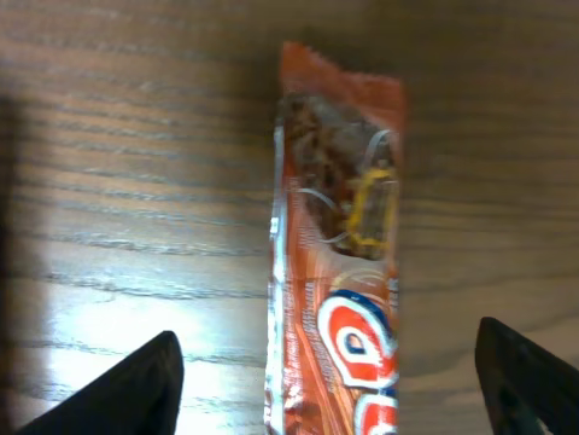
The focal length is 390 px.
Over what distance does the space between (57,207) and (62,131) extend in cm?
2.5

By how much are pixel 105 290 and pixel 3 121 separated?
6.3 centimetres

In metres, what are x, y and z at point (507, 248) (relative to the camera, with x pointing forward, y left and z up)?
(0.159, -0.092, -0.013)

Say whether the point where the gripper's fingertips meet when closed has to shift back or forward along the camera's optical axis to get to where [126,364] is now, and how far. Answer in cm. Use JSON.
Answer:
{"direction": "back", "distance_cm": 1.9}

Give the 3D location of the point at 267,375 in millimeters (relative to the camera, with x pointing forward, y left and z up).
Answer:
(157, 9, -63)

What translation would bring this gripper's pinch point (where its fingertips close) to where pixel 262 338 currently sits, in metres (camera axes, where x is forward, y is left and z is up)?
(0.059, 0.017, -0.013)

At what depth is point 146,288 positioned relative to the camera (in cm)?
14.5

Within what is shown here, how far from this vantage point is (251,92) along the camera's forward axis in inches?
5.36

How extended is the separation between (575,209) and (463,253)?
5.5 centimetres

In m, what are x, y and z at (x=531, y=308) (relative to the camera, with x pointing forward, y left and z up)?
(0.166, -0.108, -0.041)

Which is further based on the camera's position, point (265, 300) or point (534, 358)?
point (265, 300)

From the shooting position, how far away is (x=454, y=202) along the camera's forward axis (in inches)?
5.99

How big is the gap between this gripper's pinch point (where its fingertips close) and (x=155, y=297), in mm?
76

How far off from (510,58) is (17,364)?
214mm

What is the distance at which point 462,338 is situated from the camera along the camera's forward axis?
164mm

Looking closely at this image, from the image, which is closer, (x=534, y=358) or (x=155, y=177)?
(x=534, y=358)

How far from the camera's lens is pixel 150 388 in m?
0.08

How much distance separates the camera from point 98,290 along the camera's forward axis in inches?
5.63

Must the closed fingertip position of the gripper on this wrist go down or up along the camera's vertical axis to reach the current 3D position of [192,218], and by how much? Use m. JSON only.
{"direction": "up", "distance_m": 0.034}

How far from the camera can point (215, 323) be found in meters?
0.15

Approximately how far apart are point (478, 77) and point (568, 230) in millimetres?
79

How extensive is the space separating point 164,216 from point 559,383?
0.12m

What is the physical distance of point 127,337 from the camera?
148mm

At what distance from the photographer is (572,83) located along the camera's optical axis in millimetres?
149
